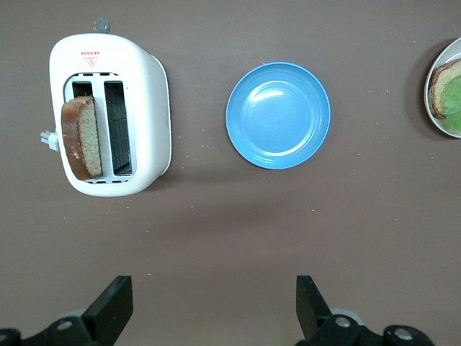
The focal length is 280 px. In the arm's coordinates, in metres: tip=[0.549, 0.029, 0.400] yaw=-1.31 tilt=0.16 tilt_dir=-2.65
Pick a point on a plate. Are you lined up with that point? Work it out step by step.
Plate: pixel (277, 112)
Going straight down, the gripper lands at: (220, 157)
Offset right in the picture ≈ 0.115 m
Offset up in the picture ≈ 0.088 m
Picture right, in the arm's axes = (cos(yaw), sin(yaw)) = (cos(-1.31), sin(-1.31)) = (0.258, -0.966)
Picture up, in the arm's axes = (-sin(yaw), cos(yaw)) = (0.966, 0.258)
Move = offset right × picture right + offset up × picture up = 0.115 × (0.258, -0.966) + 0.088 × (0.966, 0.258) = (0.115, -0.088) m
Target = tip + move = (0.549, 0.029) + (0.115, -0.088) = (0.664, -0.059) m
Distance to move = √(0.115² + (-0.088)²) = 0.145 m
Lined up (within 0.02 m)? 0.145 ≥ 0.02, so no
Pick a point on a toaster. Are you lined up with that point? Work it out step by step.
Toaster: pixel (104, 66)
Going straight down, the gripper lands at: (220, 157)
Offset right in the picture ≈ -0.145 m
Offset up in the picture ≈ 0.155 m
Picture right, in the arm's axes = (cos(yaw), sin(yaw)) = (cos(-1.31), sin(-1.31)) = (0.258, -0.966)
Picture up, in the arm's axes = (-sin(yaw), cos(yaw)) = (0.966, 0.258)
Move = offset right × picture right + offset up × picture up = -0.145 × (0.258, -0.966) + 0.155 × (0.966, 0.258) = (0.112, 0.180) m
Target = tip + move = (0.549, 0.029) + (0.112, 0.180) = (0.661, 0.209) m
Distance to move = √(0.112² + 0.180²) = 0.212 m
Lined up (within 0.02 m)? 0.212 ≥ 0.02, so no
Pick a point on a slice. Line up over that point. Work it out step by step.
Slice: pixel (81, 138)
Going straight down, the gripper lands at: (220, 157)
Offset right in the picture ≈ -0.163 m
Offset up in the picture ≈ 0.066 m
Picture right, in the arm's axes = (cos(yaw), sin(yaw)) = (cos(-1.31), sin(-1.31)) = (0.258, -0.966)
Picture up, in the arm's axes = (-sin(yaw), cos(yaw)) = (0.966, 0.258)
Move = offset right × picture right + offset up × picture up = -0.163 × (0.258, -0.966) + 0.066 × (0.966, 0.258) = (0.022, 0.174) m
Target = tip + move = (0.549, 0.029) + (0.022, 0.174) = (0.571, 0.203) m
Distance to move = √(0.022² + 0.174²) = 0.175 m
Lined up before moving (within 0.02 m)? 0.175 ≥ 0.02, so no
